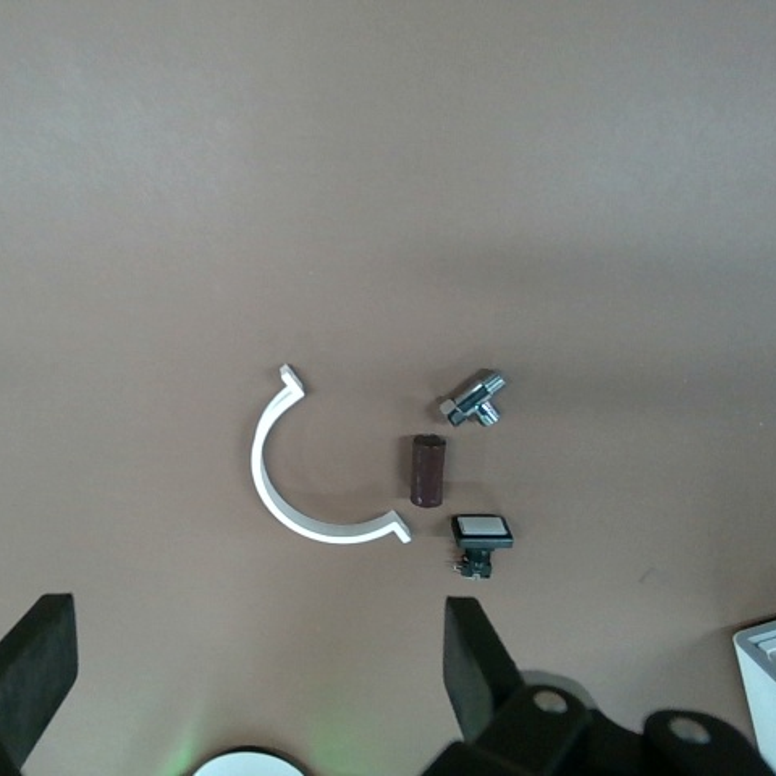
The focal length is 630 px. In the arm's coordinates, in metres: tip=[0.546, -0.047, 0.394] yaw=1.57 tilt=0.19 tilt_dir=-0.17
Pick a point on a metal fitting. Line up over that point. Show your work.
Metal fitting: pixel (476, 404)
Spot straight below the gripper: (301, 342)
Offset right in the image ≈ 0.151 m
Offset up in the image ≈ -0.054 m
Image right, in the arm's axes = (cos(yaw), sin(yaw)) = (cos(1.57), sin(1.57)) = (0.001, 1.000)
Image up, in the arm's axes = (-sin(yaw), cos(yaw)) = (-1.000, 0.001)
Move = offset right × image right + offset up × image up = 0.151 × (0.001, 1.000) + (-0.054) × (-1.000, 0.001) = (0.054, 0.151) m
Target = tip + move = (0.546, -0.047) + (0.054, 0.151) = (0.600, 0.104) m
Length of the move = √(0.054² + 0.151²) = 0.160 m
Lined up already (within 0.02 m)? 0.160 ≥ 0.02, so no
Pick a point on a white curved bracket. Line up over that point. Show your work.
White curved bracket: pixel (388, 524)
Spot straight below the gripper: (301, 342)
Offset right in the image ≈ 0.079 m
Offset up in the image ≈ -0.171 m
Image right, in the arm's axes = (cos(yaw), sin(yaw)) = (cos(1.57), sin(1.57)) = (0.001, 1.000)
Image up, in the arm's axes = (-sin(yaw), cos(yaw)) = (-1.000, 0.001)
Move = offset right × image right + offset up × image up = 0.079 × (0.001, 1.000) + (-0.171) × (-1.000, 0.001) = (0.171, 0.079) m
Target = tip + move = (0.546, -0.047) + (0.171, 0.079) = (0.717, 0.032) m
Length of the move = √(0.171² + 0.079²) = 0.188 m
Lined up already (within 0.02 m)? 0.188 ≥ 0.02, so no
